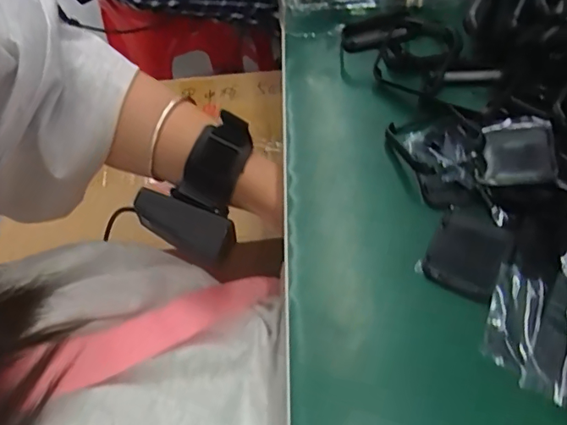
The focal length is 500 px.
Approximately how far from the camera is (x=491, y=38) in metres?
0.273

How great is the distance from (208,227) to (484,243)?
0.172 m

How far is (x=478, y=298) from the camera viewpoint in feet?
0.662

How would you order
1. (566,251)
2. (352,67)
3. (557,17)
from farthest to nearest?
(352,67), (557,17), (566,251)

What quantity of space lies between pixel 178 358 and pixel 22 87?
19.2cm

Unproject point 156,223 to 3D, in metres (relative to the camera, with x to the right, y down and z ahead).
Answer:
(-0.084, 0.008, 0.332)

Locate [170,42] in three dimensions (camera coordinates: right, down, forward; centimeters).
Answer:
(-20.3, -30.5, 89.4)

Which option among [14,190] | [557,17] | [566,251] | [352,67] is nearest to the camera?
[566,251]

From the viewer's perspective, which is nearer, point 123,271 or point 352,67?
point 352,67

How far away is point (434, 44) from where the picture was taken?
288 mm

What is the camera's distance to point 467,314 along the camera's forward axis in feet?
0.653

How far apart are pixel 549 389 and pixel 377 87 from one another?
0.583ft

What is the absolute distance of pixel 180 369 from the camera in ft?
1.087

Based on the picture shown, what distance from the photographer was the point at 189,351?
33.3 centimetres

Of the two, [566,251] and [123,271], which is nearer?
[566,251]

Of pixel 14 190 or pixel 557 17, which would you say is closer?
pixel 557 17

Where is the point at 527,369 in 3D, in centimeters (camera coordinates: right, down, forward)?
(8.8, 5.7, 18.0)

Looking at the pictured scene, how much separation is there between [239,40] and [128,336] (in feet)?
3.621

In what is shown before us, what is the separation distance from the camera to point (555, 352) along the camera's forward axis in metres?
0.181

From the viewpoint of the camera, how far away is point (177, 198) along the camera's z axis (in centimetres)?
33.2

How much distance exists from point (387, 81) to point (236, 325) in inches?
7.66

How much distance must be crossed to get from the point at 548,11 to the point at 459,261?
137mm

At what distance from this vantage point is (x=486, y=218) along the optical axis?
8.74 inches
